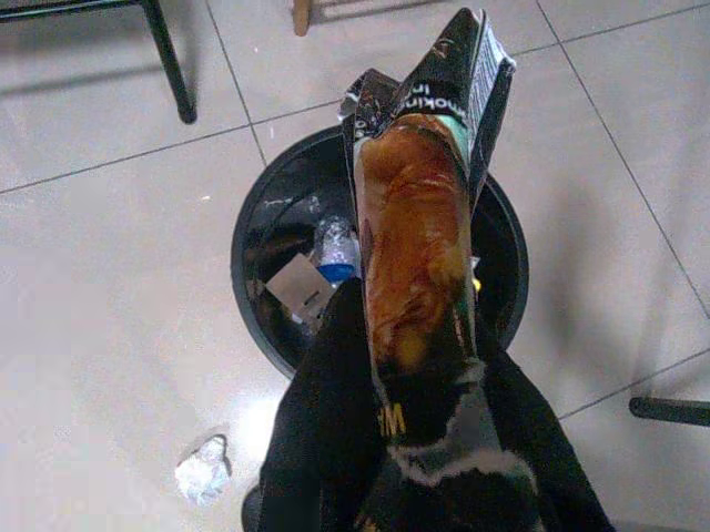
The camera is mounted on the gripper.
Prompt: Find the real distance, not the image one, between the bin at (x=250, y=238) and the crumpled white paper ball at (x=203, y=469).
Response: about 31.5 centimetres

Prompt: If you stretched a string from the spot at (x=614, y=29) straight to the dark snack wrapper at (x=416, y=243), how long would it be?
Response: about 96.7 centimetres

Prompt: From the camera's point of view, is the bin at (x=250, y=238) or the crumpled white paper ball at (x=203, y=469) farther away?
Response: the crumpled white paper ball

